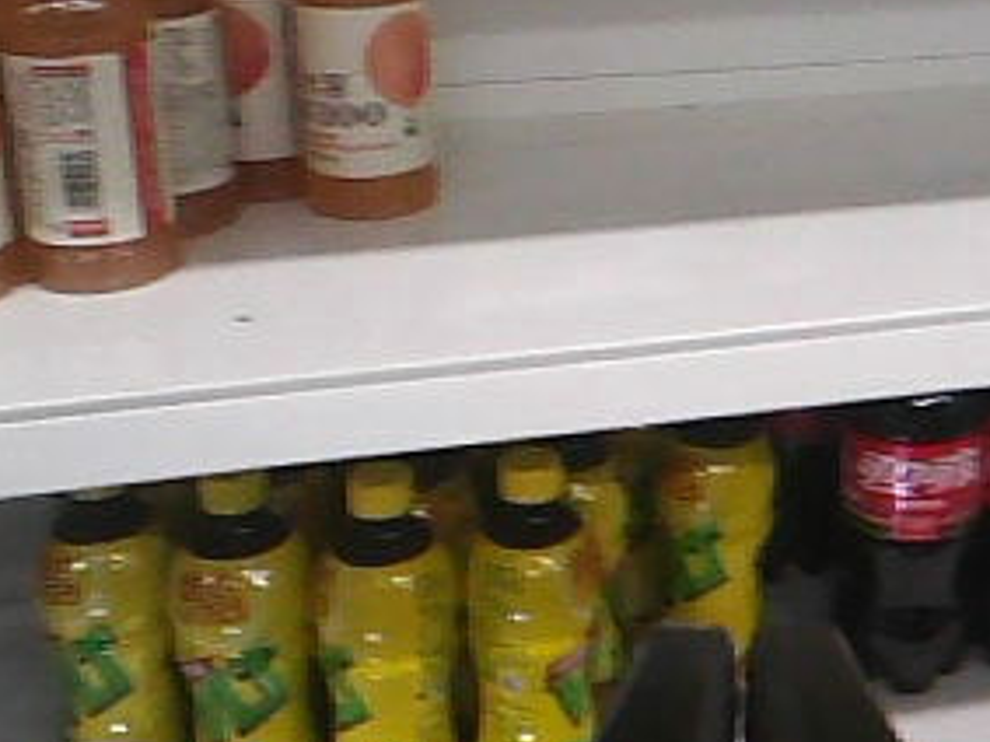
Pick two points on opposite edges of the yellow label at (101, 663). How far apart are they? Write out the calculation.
Real size: about 4.9 cm
Opposite edges: (60, 669), (168, 656)
Size in pixels = sqrt((168 - 60)^2 + (669 - 656)^2) = 109 px
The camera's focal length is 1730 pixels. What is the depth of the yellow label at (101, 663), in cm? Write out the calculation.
Distance = focal length * real size / size in pixels = 1730 * 4.9 / 109 = 77.8 cm
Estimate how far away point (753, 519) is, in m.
0.907
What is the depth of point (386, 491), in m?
0.779
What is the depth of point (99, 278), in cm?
74.0
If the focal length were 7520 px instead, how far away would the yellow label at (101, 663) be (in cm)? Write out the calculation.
Distance = focal length * real size / size in pixels = 7520 * 4.9 / 109 = 338.1 cm
